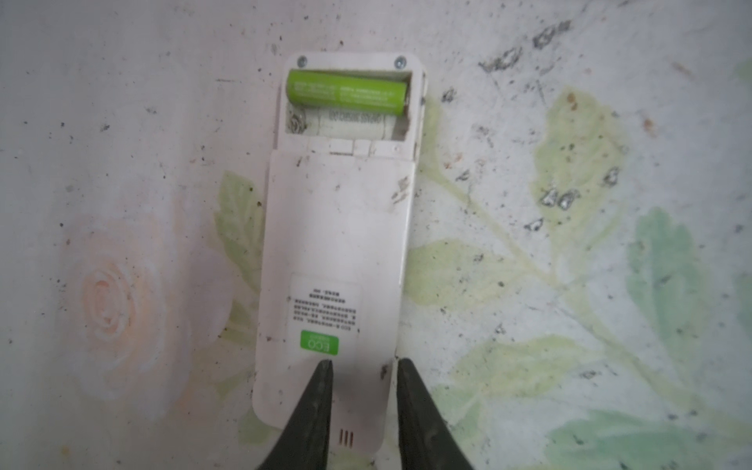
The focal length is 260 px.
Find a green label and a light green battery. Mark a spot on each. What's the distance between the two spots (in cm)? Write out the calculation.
Green label: at (322, 343), depth ≈ 9.8 cm
Light green battery: at (314, 89), depth ≈ 9.7 cm
Difference in the image plane ≈ 8.8 cm
Depth difference = 9.8 - 9.7 = 0.1 cm
Distance = √(difference in the image plane² + depth difference²) = √(8.8² + 0.1²) = 8.8 cm
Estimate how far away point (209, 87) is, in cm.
12.5
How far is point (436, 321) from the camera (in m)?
0.10
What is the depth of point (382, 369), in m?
0.09
